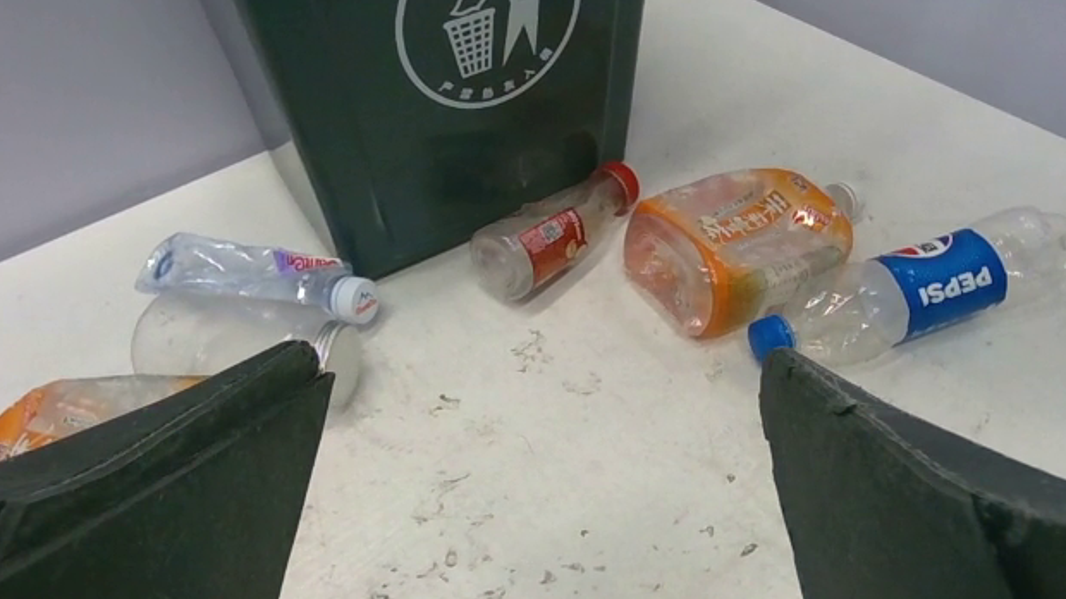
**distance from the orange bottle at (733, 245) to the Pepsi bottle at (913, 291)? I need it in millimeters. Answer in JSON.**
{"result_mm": 118}

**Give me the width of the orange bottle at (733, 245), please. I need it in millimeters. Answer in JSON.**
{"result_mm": 160}

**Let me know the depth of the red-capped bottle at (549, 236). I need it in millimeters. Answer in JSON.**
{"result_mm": 521}

